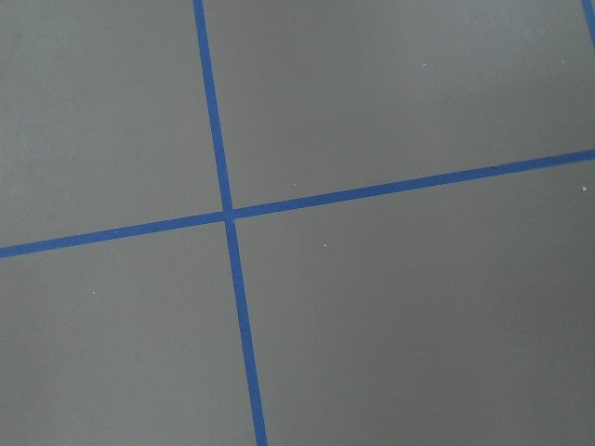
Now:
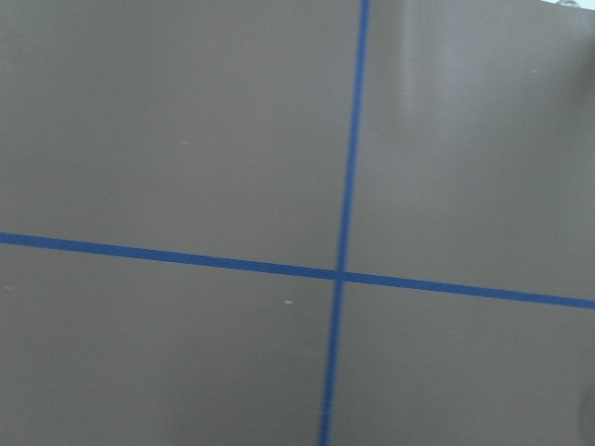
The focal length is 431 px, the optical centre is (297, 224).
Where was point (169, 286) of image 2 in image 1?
[459, 206]
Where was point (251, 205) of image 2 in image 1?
[509, 106]
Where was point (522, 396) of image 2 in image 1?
out of view
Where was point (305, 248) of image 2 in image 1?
[578, 132]
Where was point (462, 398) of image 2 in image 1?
out of view
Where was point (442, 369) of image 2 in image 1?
out of view
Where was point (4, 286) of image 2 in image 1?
[315, 247]
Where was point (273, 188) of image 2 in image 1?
[524, 82]
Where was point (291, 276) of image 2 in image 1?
[573, 164]
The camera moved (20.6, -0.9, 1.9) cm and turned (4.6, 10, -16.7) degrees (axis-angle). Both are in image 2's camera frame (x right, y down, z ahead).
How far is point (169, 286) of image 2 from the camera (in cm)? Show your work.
Same point in image 1: (459, 206)
Lens distortion: small
Corrected for the turn = (459, 206) rotated by (-4.6, -10, 16.7) degrees = (373, 275)
Disparity in x = 373 - 169 = 204 px
Pixels from centre = 373 - 297 = 76 px
Depth = (focal length * move right - pixels from centre * move ahead) / disparity = (431 * 20.6 - 76 * 1.9) / 204 = (8878.6 - 144.4) / 204 = 8734.2 / 204 = 42.8 cm
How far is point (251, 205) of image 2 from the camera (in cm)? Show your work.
Same point in image 1: (509, 106)
Lens distortion: small
Corrected for the turn = (509, 106) rotated by (-4.6, -10, 16.7) degrees = (439, 199)
Disparity in x = 439 - 251 = 188 px
Pixels from centre = 439 - 297 = 142 px
Depth = (focal length * move right - pixels from centre * move ahead) / disparity = (431 * 20.6 - 142 * 1.9) / 188 = (8878.6 - 269.8) / 188 = 8608.8 / 188 = 45.8 cm
